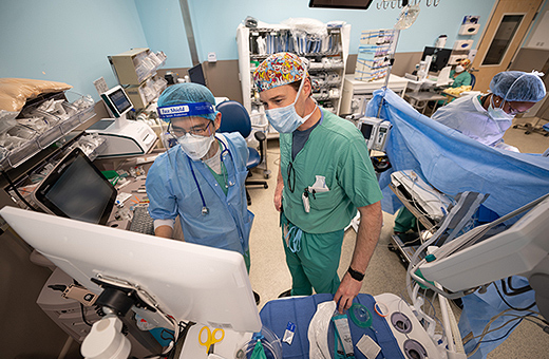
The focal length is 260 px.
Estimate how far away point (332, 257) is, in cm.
123.3
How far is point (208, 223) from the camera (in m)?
1.188
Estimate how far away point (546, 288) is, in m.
0.652
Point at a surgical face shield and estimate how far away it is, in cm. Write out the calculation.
Position in the image: (190, 127)
Edge pixels: (175, 105), (207, 152)
Size in pixels = sqrt((207 - 175)**2 + (152 - 105)**2) = 57 px
True size ~ 23.5 cm
Distance = focal length * true size / size in pixels = 260 * 23.5 / 57 = 107.2 cm
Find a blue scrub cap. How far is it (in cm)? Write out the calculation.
Position in the image: (188, 97)
Edge pixels: (159, 96), (214, 102)
Size in pixels = sqrt((214 - 159)**2 + (102 - 96)**2) = 55 px
True size ~ 22.5 cm
Distance = focal length * true size / size in pixels = 260 * 22.5 / 55 = 106.4 cm
